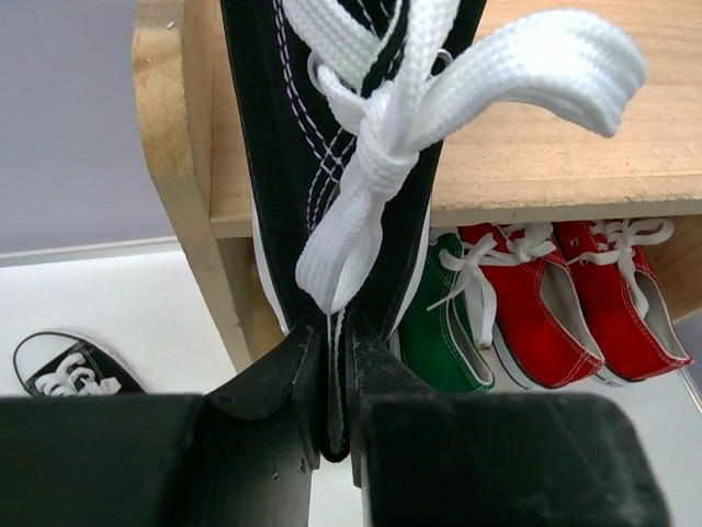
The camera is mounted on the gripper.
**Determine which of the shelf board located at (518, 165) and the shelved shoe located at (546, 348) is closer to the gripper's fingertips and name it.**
The shelf board.

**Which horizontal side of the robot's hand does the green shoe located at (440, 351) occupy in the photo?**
Right.

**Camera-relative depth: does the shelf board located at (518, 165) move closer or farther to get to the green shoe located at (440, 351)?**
Farther.

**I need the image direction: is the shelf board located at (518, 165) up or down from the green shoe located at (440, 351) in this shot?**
Up.

